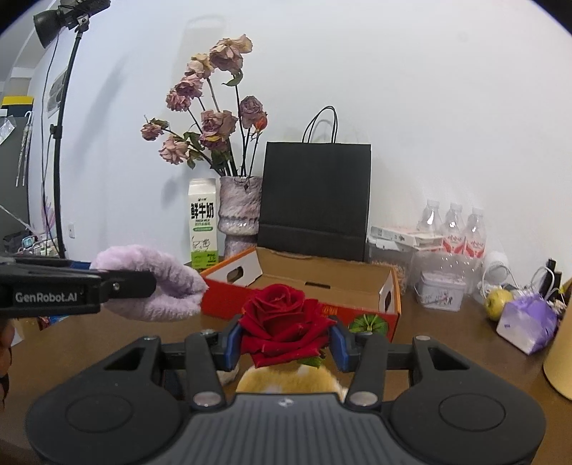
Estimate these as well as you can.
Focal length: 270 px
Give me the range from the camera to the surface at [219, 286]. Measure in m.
0.417 meters
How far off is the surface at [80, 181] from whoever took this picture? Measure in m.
1.083 meters
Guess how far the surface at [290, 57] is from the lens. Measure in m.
0.599 meters
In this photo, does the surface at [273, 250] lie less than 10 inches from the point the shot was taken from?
no
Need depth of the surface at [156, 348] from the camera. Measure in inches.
3.1 inches
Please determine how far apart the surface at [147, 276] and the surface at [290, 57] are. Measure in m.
0.735 meters
